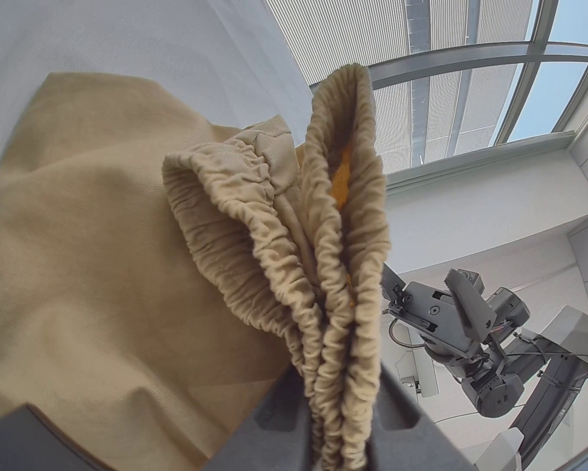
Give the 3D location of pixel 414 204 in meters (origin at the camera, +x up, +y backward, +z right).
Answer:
(0.283, -1.816, 1.074)

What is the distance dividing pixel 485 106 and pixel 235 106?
1.96 m

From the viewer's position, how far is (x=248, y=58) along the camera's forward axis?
374mm

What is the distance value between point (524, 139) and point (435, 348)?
2.48 meters

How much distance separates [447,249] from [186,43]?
2037 mm

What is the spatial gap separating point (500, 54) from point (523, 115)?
36.52 inches

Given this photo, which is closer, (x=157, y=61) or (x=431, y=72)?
(x=157, y=61)

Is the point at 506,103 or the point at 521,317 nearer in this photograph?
the point at 521,317

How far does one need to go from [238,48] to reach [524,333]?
652 millimetres

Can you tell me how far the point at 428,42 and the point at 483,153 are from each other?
1.14 m

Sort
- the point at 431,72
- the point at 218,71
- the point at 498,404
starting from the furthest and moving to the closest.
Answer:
the point at 431,72, the point at 218,71, the point at 498,404

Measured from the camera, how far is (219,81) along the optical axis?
266 mm

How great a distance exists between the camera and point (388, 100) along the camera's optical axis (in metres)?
1.20

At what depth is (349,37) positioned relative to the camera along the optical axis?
3.014 feet

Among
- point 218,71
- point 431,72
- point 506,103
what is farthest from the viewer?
point 506,103

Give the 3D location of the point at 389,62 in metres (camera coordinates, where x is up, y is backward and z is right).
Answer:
(1.029, -1.033, 0.527)

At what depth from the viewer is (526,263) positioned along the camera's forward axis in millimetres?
1701

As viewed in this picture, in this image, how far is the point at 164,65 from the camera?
177 millimetres

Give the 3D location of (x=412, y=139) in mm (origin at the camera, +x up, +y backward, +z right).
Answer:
(752, -1486, 894)

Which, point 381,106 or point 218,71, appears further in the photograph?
point 381,106

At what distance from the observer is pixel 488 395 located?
0.563 ft

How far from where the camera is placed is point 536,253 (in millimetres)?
1658

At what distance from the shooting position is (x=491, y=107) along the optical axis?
3.906ft
